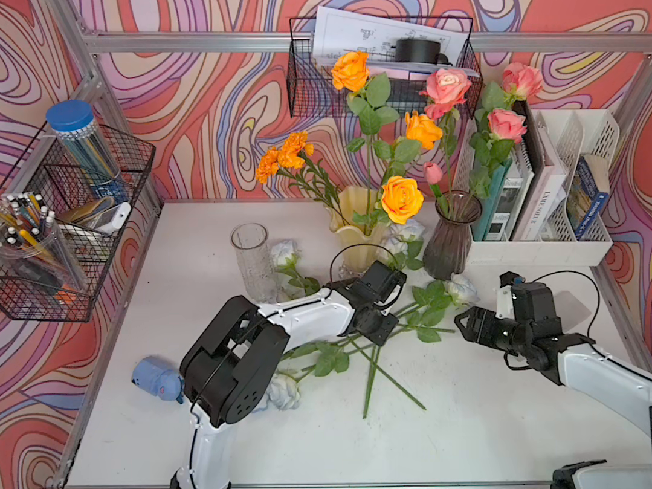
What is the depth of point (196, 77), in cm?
99.1
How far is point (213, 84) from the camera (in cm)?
101.0
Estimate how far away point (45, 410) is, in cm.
82.4
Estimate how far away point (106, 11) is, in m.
0.880
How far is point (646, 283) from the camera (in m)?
0.996
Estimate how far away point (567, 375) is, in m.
0.628
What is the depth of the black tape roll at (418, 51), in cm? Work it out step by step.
Endpoints: (394, 51), (441, 51)
True size ≈ 8.9 cm
Apparent size = 441 - 394 = 47 px
Focal length ≈ 440 px
Depth = focal length × true size / apparent size = 440 × 8.9 / 47 = 83.3 cm
